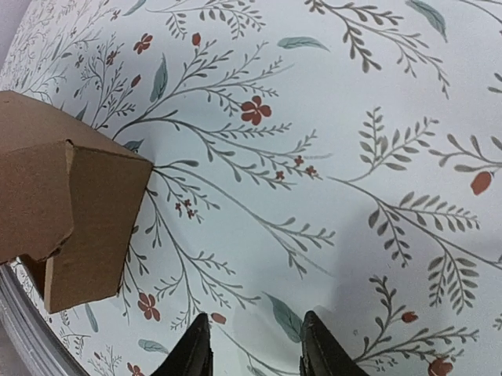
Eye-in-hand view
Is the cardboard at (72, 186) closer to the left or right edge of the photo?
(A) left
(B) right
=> (A) left
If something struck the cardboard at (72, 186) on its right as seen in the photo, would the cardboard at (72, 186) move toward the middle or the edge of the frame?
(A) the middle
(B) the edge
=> (B) the edge
